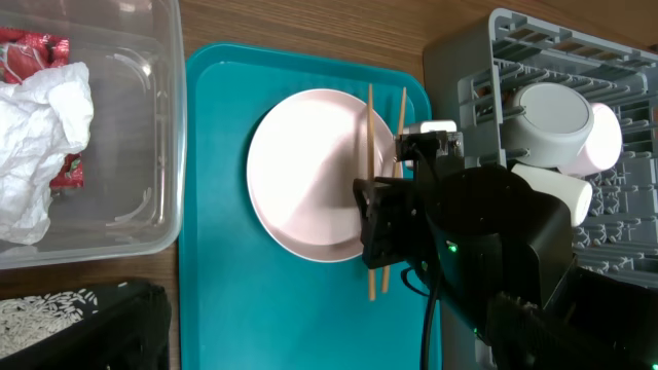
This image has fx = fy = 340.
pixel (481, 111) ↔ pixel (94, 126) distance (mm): 398
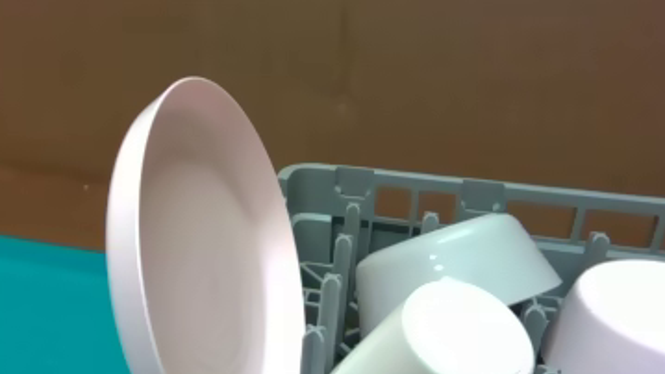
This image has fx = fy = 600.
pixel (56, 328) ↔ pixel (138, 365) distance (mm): 260
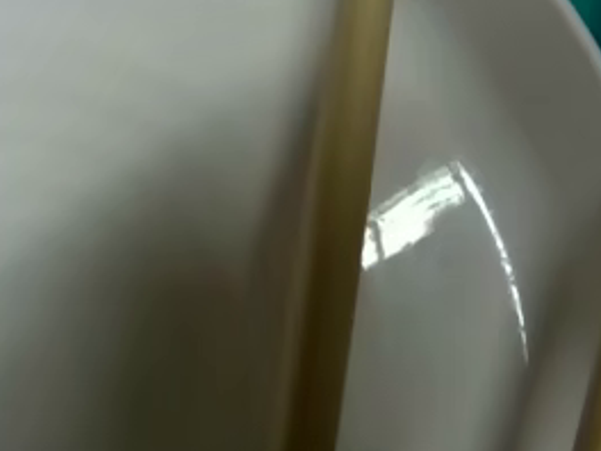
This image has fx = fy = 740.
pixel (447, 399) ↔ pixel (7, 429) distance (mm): 63
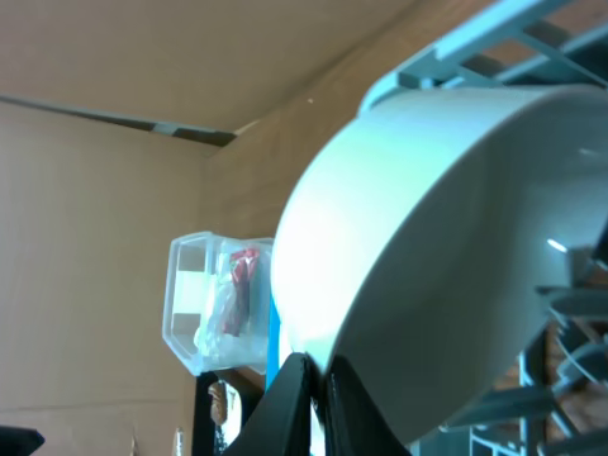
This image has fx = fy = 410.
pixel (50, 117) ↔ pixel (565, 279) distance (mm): 1098
